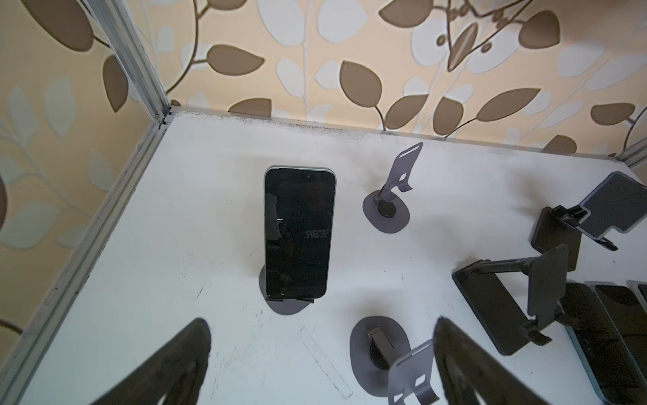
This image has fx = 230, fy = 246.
After a 20 inches push forward along its pointing axis, is the end effector still shy of the grey phone stand seen at (385, 208)? Yes or no? Answer: No.
Is the grey phone stand seen at (385, 208) to the gripper's left or to its right? Answer: Right.
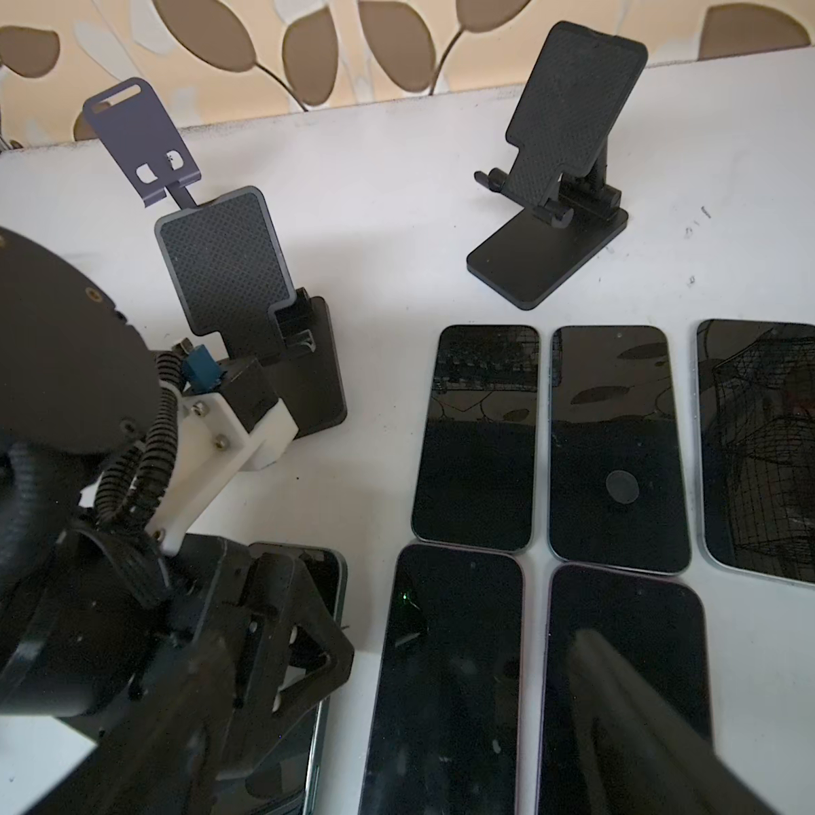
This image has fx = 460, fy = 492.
After a 20 inches push forward along its pointing axis, is the end effector still shy of the black hinged stand seen at (585, 72)? Yes or no? Answer: No.
Is the black hinged stand seen at (585, 72) to the gripper's left or to its right? Answer: Right.
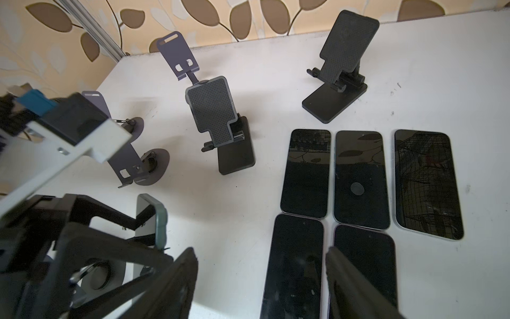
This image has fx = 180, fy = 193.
After a 22 inches push forward along its pointing axis, is the end effector still shy of the round-based stand seen at (154, 158)? Yes or no? Answer: No.
Is the round-based stand seen at (154, 158) to the gripper's left or to its right? Answer: Left.
